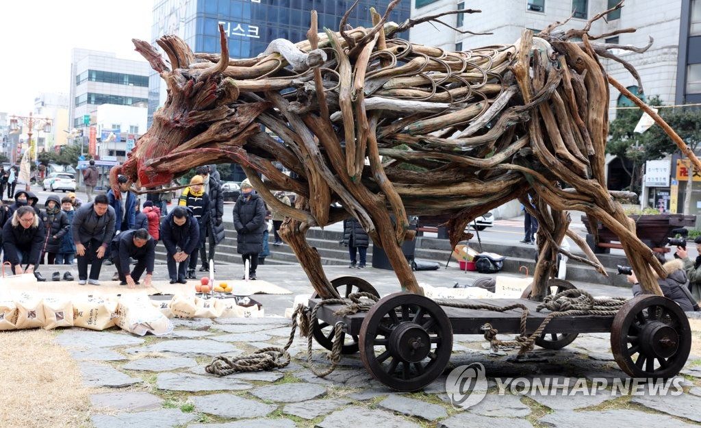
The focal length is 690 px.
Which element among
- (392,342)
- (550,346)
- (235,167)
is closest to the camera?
(392,342)

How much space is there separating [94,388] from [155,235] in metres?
8.92

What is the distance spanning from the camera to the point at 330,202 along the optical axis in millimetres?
4922

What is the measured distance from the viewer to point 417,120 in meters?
5.06

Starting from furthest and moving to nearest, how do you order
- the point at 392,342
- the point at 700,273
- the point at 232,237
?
the point at 232,237
the point at 700,273
the point at 392,342

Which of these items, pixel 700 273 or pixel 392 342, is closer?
pixel 392 342

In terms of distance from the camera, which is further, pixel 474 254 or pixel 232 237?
pixel 232 237

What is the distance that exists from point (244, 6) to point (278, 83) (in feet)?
175

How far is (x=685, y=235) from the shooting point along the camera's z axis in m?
13.5

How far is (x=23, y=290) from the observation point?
29.4 feet

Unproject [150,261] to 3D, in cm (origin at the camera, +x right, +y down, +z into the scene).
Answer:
(-317, 75, 1103)

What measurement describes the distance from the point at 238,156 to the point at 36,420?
2.02m

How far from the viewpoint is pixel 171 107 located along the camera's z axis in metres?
4.66

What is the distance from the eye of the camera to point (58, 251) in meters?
13.5

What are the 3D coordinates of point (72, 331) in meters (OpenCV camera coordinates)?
(-2.64, 1.12, 6.58)

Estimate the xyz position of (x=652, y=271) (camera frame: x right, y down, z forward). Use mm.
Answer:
(2369, 452, 5453)

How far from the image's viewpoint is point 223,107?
468cm

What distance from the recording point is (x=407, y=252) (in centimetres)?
1433

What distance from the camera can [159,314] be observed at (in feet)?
21.9

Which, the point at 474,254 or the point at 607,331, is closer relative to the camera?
the point at 607,331

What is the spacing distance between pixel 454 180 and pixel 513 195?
2.04 ft

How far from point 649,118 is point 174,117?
15.0 meters

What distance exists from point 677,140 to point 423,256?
1156 centimetres
